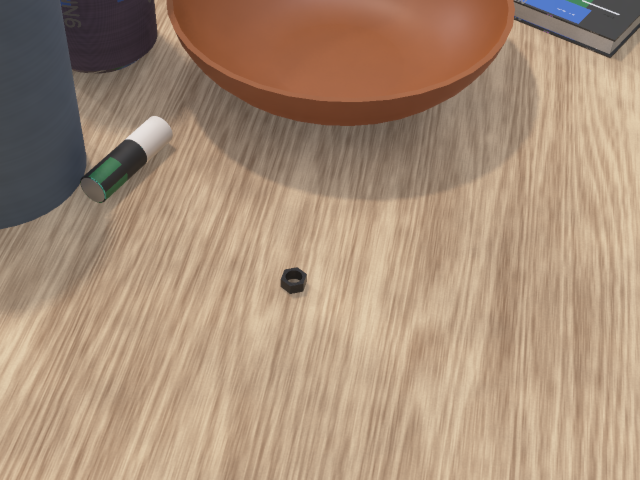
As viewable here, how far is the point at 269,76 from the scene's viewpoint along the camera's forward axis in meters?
0.54

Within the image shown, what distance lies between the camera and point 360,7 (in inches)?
22.73

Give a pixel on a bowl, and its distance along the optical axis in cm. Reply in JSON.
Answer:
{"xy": [342, 53], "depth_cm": 55.1}

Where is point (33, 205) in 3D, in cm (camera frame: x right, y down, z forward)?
(-12.3, -1.5, 46.0)

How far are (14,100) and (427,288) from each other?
18.2 cm

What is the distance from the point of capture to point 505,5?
51.9 centimetres

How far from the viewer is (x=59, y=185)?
465mm

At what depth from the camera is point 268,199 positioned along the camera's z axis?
0.48 meters

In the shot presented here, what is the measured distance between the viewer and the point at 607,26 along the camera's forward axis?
561 mm

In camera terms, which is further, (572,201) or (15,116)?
(572,201)

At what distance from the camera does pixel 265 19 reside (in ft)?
1.86

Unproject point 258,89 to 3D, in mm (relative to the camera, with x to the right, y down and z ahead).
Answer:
(-27, -65, 465)

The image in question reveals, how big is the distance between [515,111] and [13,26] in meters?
0.25

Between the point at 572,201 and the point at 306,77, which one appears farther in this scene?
the point at 306,77

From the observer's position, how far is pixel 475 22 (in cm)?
54.1

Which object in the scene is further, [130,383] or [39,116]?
[39,116]

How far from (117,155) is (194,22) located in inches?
3.71

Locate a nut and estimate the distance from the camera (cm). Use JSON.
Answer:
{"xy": [293, 275], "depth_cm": 44.3}

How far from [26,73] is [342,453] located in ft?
0.62
